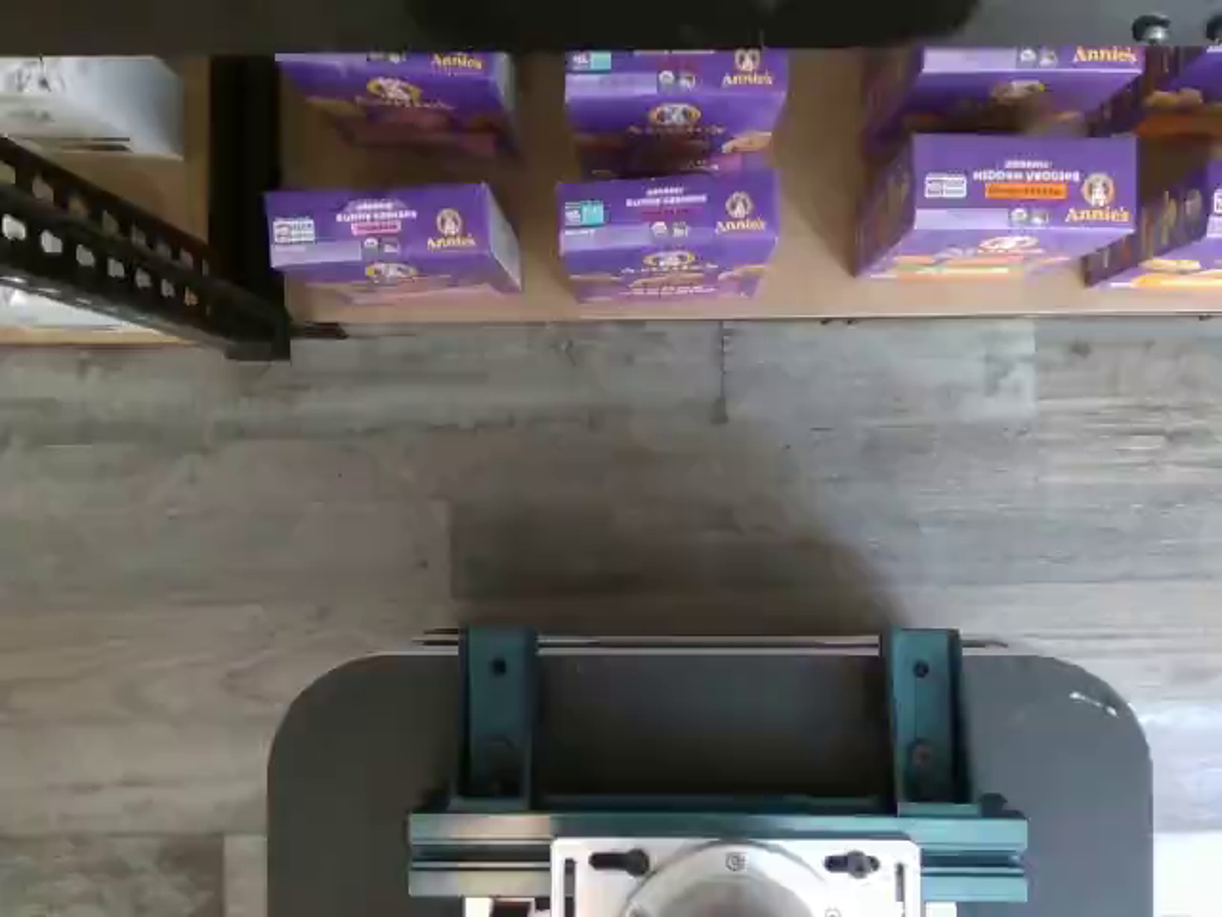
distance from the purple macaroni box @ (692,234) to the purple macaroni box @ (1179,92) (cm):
34.0
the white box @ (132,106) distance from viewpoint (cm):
82.9
